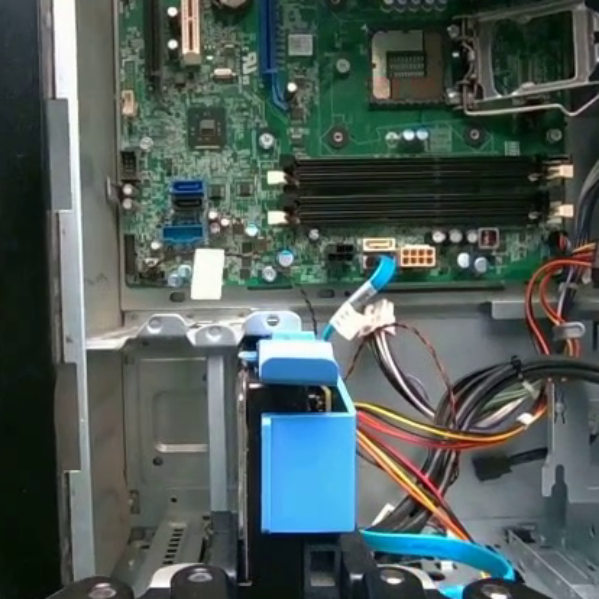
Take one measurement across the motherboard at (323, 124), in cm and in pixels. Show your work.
Actual span ≈ 24.2 cm
Edges: (120, 124), (564, 124)
Span in pixels = 564 − 120 = 444 px
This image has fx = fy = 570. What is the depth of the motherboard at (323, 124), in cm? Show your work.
Depth = focal length × actual span ÷ span in pixels = 570 × 24.2 ÷ 444 = 31.1 cm
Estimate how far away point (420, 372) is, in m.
0.329
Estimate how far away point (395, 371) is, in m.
0.300
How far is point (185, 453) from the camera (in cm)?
33.2
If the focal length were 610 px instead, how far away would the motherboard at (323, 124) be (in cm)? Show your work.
Depth = focal length × actual span ÷ span in pixels = 610 × 24.2 ÷ 444 = 33.2 cm
